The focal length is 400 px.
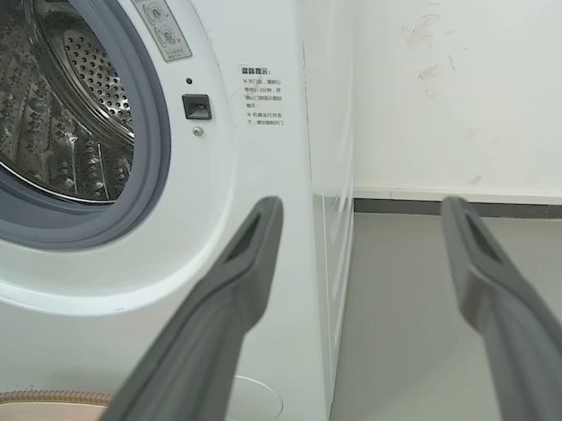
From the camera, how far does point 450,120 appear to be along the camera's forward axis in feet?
2.939

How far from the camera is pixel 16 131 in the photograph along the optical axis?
71.9cm

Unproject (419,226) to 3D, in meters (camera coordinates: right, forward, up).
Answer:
(0.356, 1.005, -0.042)

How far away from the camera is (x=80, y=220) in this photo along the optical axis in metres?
0.504

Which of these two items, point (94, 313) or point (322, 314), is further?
point (94, 313)

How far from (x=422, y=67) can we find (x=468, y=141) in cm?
21.5

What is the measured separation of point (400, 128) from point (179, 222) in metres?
0.665

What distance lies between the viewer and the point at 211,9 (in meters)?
0.300

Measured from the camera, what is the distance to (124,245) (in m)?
0.484

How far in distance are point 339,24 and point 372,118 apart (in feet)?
1.540

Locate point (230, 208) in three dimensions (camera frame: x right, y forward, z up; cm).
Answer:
(-4.6, 39.4, 0.3)

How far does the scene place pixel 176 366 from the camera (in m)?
0.072

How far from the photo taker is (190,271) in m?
0.455

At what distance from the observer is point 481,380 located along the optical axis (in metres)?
0.621

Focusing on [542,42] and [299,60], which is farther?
[542,42]

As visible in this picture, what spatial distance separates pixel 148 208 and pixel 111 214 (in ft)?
0.133

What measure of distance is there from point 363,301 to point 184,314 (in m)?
0.771

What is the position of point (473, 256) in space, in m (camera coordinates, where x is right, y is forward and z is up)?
(0.044, 0.087, -0.011)

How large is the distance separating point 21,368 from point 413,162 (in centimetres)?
84.1

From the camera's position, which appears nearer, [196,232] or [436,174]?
[196,232]

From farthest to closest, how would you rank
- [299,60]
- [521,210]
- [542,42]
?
[521,210] > [542,42] > [299,60]

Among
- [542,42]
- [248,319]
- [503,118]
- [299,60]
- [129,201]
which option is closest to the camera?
[248,319]

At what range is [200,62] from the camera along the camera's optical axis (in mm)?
344
